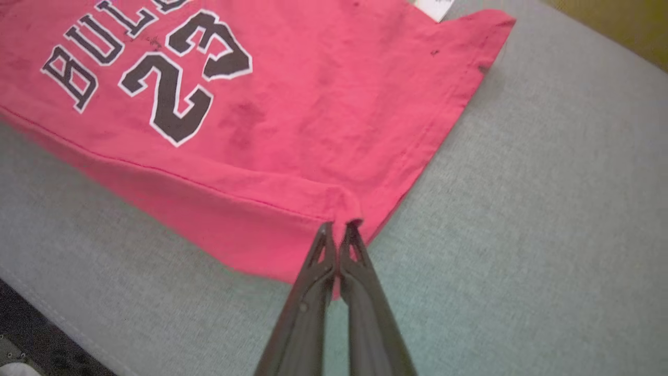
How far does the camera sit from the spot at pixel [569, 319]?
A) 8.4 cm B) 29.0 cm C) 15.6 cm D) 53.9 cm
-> C
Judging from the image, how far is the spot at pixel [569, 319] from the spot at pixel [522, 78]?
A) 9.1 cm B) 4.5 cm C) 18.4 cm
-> C
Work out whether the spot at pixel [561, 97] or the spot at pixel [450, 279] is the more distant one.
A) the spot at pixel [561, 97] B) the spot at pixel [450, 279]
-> A
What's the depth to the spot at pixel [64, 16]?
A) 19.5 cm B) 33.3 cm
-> A
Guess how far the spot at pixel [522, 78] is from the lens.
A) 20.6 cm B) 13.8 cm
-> A
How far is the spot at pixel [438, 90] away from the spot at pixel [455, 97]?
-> 1.4 cm
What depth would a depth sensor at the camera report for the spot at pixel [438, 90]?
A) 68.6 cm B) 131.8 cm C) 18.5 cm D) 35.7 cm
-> C
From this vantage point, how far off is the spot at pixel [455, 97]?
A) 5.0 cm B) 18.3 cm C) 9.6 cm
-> B
